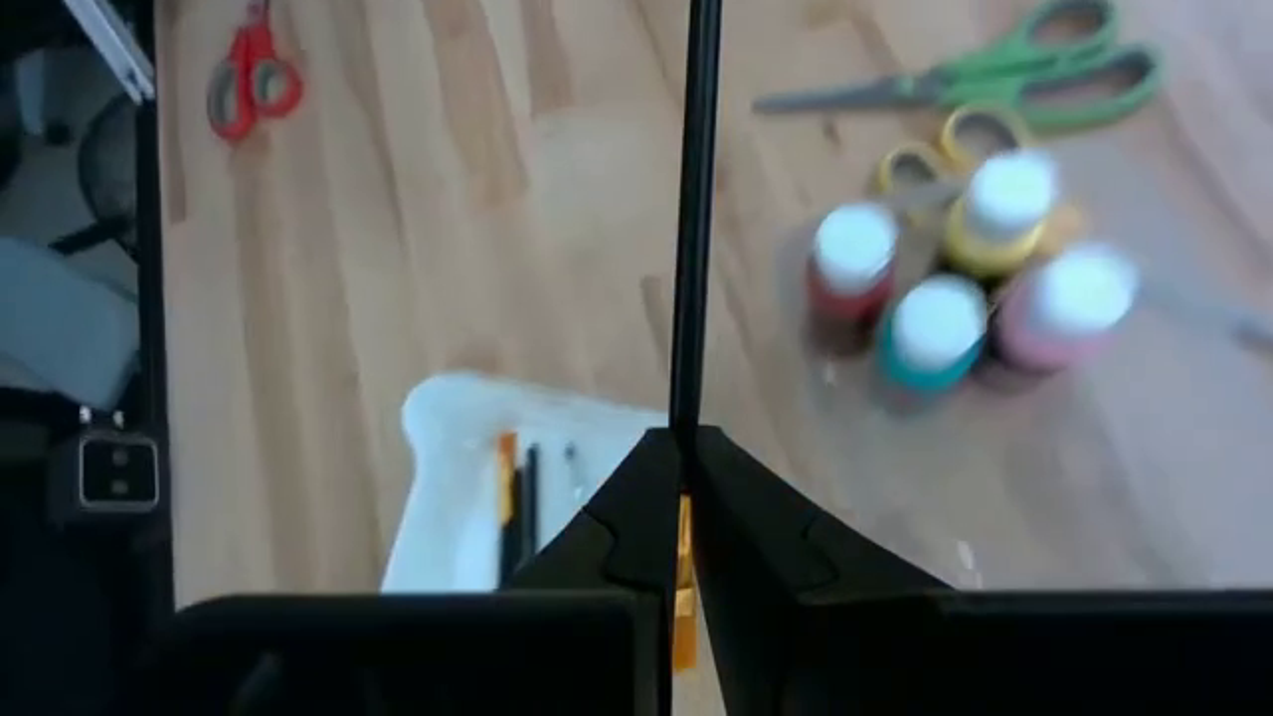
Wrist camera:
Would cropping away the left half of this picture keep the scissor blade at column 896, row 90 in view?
yes
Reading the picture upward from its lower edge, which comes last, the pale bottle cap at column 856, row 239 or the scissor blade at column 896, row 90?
the scissor blade
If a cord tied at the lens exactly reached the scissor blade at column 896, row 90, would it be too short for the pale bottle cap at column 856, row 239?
no
